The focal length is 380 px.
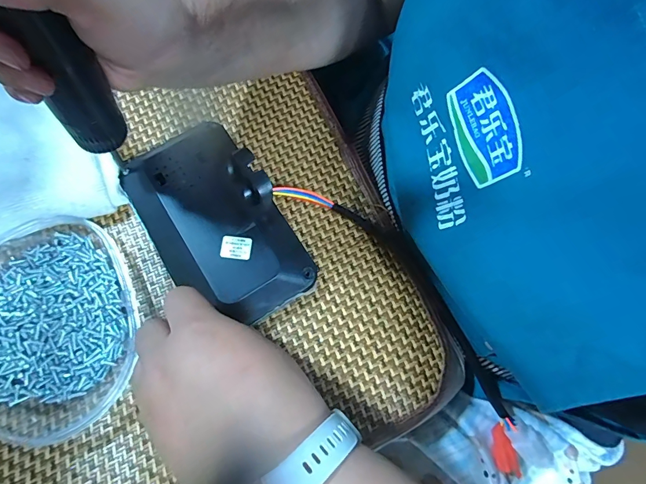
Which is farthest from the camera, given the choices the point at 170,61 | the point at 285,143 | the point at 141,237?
the point at 285,143

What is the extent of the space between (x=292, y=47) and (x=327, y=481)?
263 millimetres

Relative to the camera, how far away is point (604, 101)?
0.553 ft

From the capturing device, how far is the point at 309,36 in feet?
0.90

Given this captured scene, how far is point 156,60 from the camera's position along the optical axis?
0.20 meters

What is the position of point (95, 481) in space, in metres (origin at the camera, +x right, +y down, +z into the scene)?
(-0.141, 0.148, 0.228)

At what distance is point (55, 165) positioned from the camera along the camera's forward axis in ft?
0.90

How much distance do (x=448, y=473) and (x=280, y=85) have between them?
331mm

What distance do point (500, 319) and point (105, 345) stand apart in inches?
9.78

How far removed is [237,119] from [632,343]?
0.955ft

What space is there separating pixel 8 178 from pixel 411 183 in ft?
0.94

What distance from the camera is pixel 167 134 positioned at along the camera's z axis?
31.1cm

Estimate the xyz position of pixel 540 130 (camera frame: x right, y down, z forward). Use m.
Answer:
(0.104, -0.054, 0.190)

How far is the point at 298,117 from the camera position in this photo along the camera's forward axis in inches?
12.77

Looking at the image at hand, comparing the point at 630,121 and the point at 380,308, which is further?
the point at 380,308

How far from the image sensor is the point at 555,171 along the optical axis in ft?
0.60

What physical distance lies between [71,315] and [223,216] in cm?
12.5

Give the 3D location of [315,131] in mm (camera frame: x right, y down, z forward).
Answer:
(-7, -94, 322)

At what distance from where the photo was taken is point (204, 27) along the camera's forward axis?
0.21 m

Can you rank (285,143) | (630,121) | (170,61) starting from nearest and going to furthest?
1. (630,121)
2. (170,61)
3. (285,143)

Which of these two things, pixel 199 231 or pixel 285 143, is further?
pixel 285 143

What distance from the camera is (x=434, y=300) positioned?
0.945 ft

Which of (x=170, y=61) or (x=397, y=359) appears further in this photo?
(x=397, y=359)
